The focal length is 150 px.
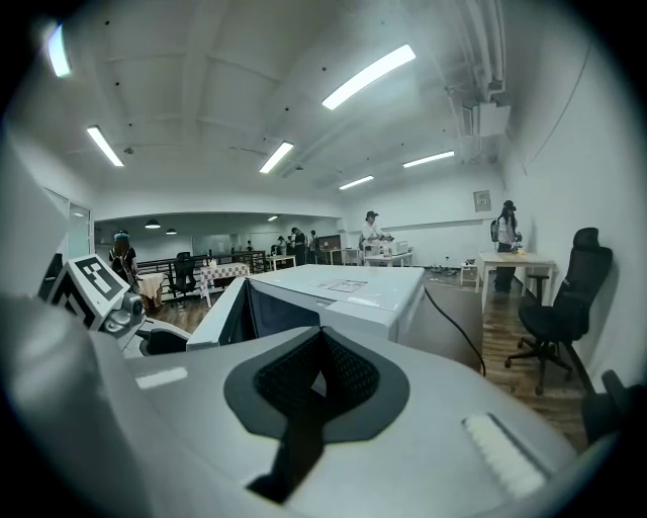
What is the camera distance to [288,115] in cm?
234.1

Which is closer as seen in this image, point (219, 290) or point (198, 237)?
point (219, 290)

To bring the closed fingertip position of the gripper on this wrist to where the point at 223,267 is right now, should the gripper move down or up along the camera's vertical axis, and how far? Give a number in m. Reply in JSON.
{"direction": "down", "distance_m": 0.240}

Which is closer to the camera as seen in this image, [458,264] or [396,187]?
[458,264]

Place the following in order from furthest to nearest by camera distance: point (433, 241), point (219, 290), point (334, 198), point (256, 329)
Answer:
point (334, 198) > point (433, 241) > point (219, 290) > point (256, 329)

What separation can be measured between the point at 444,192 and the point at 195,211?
676.2cm

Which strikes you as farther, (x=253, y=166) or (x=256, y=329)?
(x=253, y=166)

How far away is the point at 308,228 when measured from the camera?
19.862 feet

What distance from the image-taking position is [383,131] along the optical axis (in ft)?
8.81

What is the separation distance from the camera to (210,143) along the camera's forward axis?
255.9 centimetres

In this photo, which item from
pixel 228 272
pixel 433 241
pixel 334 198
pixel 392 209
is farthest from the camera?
pixel 334 198

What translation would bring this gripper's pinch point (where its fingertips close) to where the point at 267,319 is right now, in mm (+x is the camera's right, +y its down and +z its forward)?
(-176, 161, 347)

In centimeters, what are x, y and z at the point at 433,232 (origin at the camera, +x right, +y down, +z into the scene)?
(331.9, -63.4, 406.4)

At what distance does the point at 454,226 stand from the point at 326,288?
5079mm

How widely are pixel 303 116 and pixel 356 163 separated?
7.106 ft

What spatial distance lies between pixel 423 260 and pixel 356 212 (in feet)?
9.93

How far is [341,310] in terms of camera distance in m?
0.17

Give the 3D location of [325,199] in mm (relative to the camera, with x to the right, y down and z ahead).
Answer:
(30, -2024, 5629)

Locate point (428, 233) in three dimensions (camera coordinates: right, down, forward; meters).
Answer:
(3.208, -0.612, 4.175)

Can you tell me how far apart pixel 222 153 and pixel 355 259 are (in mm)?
5615

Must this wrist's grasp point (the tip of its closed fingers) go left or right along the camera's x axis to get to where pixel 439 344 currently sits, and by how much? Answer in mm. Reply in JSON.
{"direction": "right", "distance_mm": 399}

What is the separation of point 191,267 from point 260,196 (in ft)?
8.68

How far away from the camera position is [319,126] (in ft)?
8.83

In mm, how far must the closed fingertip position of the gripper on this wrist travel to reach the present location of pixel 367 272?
271

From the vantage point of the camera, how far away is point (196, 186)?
3.03m

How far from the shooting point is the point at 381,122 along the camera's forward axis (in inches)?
96.31

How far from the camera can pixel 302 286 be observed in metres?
0.28
